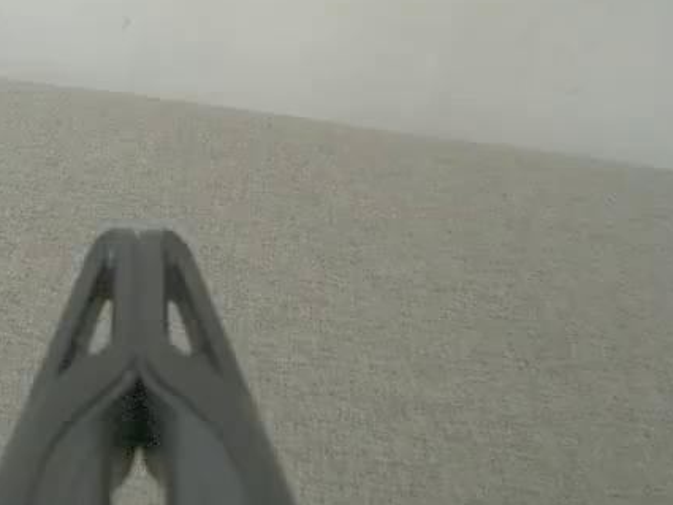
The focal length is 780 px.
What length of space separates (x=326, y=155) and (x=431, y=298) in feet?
0.371

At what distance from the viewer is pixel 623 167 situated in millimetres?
499

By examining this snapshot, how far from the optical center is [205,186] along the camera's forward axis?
381 millimetres

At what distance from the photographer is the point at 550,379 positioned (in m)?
0.335

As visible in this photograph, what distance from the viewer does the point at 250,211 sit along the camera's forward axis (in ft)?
1.220

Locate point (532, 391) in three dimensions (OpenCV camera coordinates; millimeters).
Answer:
(70, 51, 327)

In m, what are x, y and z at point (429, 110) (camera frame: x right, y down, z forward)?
(0.066, -0.106, 0.607)

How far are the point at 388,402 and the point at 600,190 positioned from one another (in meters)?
0.225

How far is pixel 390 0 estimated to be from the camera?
548 mm

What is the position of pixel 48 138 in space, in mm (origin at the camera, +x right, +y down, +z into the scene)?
(-149, -57, 385)

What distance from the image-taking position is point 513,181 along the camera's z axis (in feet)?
1.487

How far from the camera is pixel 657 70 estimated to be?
0.594 meters

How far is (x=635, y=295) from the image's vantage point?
395 millimetres

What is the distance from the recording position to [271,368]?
298 millimetres

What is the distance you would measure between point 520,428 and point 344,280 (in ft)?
0.283
